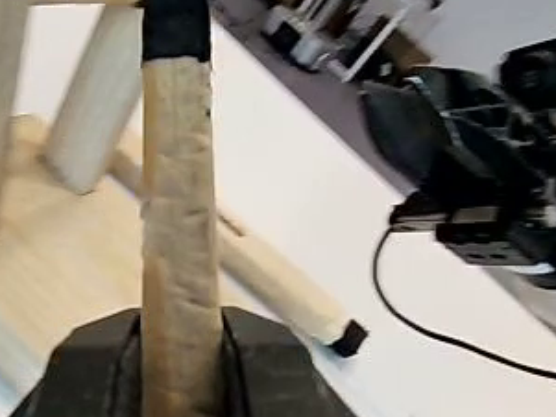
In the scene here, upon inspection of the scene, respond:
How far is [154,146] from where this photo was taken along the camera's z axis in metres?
0.095

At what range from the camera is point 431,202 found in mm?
283

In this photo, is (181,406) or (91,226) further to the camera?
(91,226)

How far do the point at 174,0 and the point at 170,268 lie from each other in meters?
0.055

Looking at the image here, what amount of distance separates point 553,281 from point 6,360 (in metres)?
0.263

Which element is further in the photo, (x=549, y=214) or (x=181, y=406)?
(x=549, y=214)

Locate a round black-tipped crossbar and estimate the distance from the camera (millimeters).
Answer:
(176, 229), 89 millimeters

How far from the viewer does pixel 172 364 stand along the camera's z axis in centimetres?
7.8

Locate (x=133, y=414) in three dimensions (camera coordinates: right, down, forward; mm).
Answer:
(-18, 27, 68)

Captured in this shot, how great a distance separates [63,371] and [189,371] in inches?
0.72

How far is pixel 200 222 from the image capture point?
0.295 ft

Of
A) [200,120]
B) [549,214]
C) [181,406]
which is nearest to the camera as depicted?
[181,406]

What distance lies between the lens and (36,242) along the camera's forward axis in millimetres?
253

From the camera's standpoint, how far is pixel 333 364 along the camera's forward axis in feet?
1.285

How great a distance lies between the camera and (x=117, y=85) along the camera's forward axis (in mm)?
286

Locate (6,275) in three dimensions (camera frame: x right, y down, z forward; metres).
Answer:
(-0.117, 0.028, 0.225)

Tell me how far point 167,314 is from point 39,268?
0.607 feet

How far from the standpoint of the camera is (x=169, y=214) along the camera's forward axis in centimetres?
9.0
